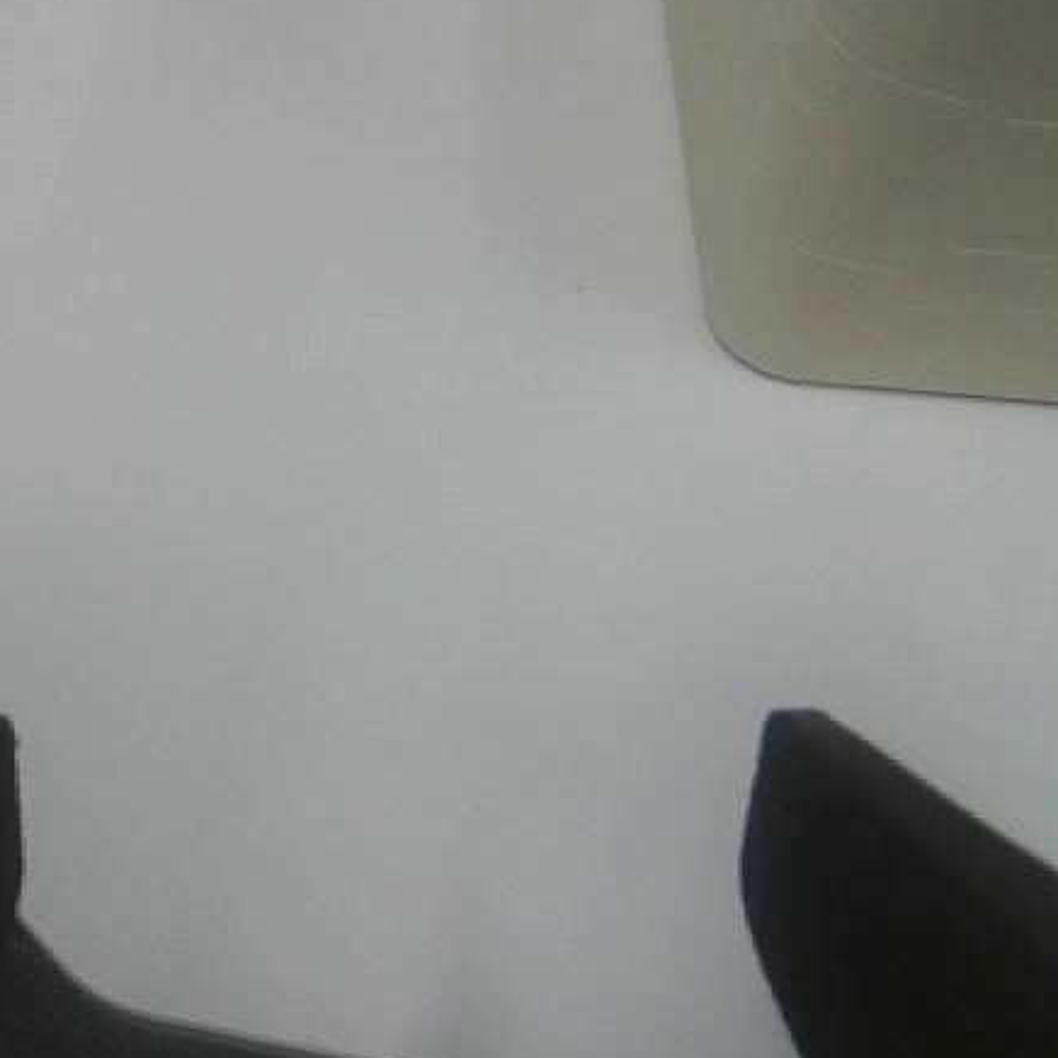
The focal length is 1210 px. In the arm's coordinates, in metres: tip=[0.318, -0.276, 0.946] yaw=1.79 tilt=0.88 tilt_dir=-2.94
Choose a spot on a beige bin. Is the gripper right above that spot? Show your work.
Beige bin: at (918, 161)
Spot straight below the gripper: (343, 1025)
Error right in the picture ≈ 0.154 m
Error up in the picture ≈ 0.208 m
Picture right, in the arm's axes = (cos(yaw), sin(yaw)) = (cos(1.79), sin(1.79)) = (-0.217, 0.976)
Picture up, in the arm's axes = (-sin(yaw), cos(yaw)) = (-0.976, -0.217)
Move = error right × picture right + error up × picture up = 0.154 × (-0.217, 0.976) + 0.208 × (-0.976, -0.217) = (-0.236, 0.105) m
Goal = tip + move = (0.318, -0.276) + (-0.236, 0.105) = (0.082, -0.171) m
Length of the move = √((-0.236)² + 0.105²) = 0.258 m
Lined up (within 0.02 m)? 0.258 ≥ 0.02, so no
